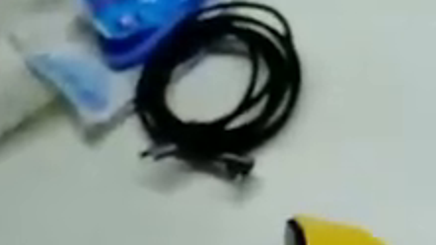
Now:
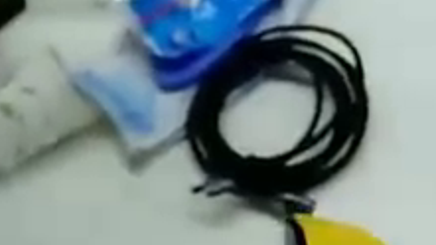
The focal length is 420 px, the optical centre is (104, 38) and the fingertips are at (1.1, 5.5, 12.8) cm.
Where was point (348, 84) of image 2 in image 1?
[281, 53]
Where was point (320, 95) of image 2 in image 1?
[256, 65]
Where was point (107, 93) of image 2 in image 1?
[62, 75]
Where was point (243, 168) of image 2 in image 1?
[187, 134]
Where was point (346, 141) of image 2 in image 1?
[280, 104]
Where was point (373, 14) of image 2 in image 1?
out of view
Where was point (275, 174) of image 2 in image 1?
[216, 138]
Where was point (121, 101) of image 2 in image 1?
[75, 81]
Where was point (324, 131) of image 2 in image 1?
[259, 96]
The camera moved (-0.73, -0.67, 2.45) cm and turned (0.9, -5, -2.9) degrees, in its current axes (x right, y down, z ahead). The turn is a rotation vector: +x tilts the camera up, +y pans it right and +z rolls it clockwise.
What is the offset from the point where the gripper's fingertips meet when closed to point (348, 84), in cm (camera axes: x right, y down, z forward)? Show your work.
Match in image 1: (281, 53)
Lens distortion: too large to triangulate
Depth by eye ≈ 19.7 cm
Right of the camera ≈ 13.0 cm
Down from the camera ≈ 2.4 cm
Offset = (right, down, depth) - fingertips = (13.0, 2.4, 19.7) - (1.1, 5.5, 12.8) = (11.9, -3.1, 6.9) cm
Between the fingers? no
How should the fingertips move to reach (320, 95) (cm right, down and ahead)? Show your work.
Match in image 1: (256, 65)
Lens distortion: too large to triangulate
Depth by eye ≈ 20.4 cm
Right of the camera ≈ 11.6 cm
Down from the camera ≈ 3.1 cm
Offset = (right, down, depth) - fingertips = (11.6, 3.1, 20.4) - (1.1, 5.5, 12.8) = (10.5, -2.4, 7.6) cm
Between the fingers? no
